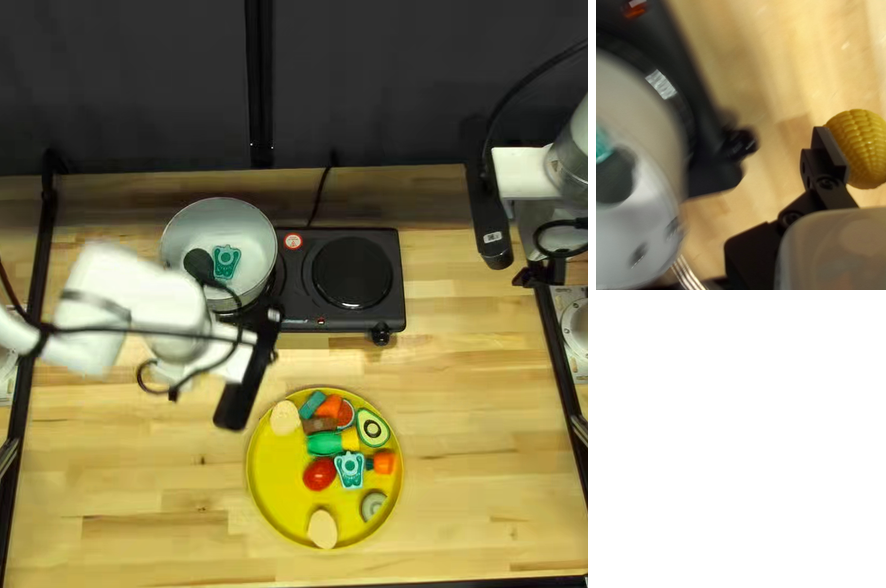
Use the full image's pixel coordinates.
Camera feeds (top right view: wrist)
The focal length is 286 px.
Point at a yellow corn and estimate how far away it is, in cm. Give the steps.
Location: (865, 145)
Edges: (849, 110), (880, 184)
Apparent span = sqrt((880 - 849)^2 + (184 - 110)^2) = 80 px
Physical span ≈ 4.4 cm
Depth = focal length * physical span / apparent span = 286 * 4.4 / 80 = 15.7 cm
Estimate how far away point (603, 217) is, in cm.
25.8
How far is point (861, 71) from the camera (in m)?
0.267
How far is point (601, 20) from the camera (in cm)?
19.1
